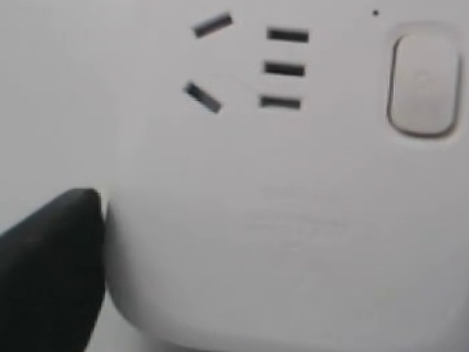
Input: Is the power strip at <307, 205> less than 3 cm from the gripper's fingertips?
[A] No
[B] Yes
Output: [B]
